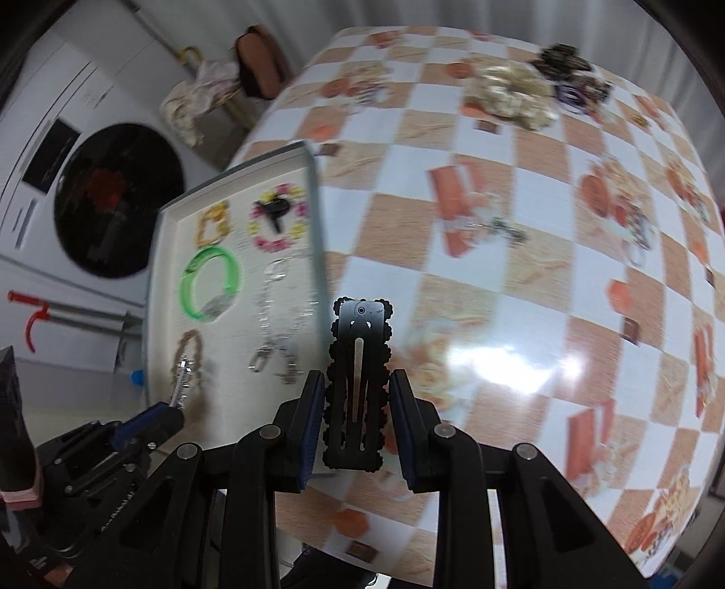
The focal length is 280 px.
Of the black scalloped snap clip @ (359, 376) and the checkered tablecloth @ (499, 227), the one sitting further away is the checkered tablecloth.
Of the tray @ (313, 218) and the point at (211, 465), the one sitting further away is the tray @ (313, 218).
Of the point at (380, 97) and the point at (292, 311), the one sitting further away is the point at (380, 97).
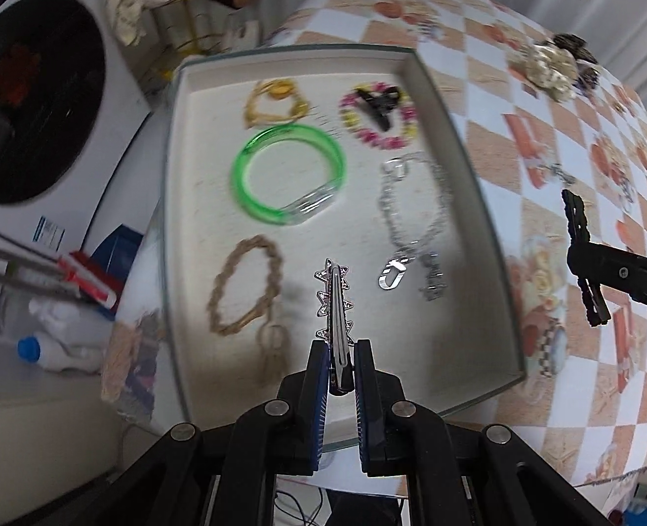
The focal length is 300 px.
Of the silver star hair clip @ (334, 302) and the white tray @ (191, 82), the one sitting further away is the white tray.
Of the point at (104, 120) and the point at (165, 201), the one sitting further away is the point at (104, 120).
